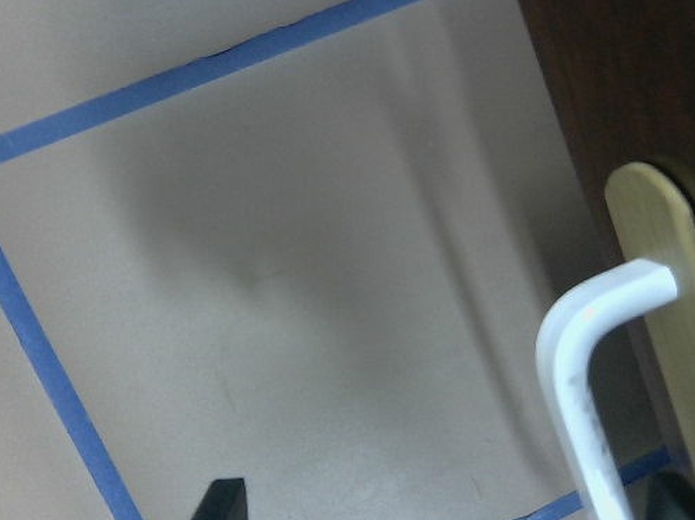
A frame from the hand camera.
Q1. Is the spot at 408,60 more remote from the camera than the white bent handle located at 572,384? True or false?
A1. True

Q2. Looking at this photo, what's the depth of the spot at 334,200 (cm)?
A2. The depth is 27.2 cm.

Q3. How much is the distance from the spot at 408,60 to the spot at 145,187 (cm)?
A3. Roughly 11.8 cm.

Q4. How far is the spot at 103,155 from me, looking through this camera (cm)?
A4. 26.1 cm or so.

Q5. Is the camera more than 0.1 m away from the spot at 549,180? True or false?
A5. True

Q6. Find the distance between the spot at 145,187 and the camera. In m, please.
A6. The depth is 0.264 m.

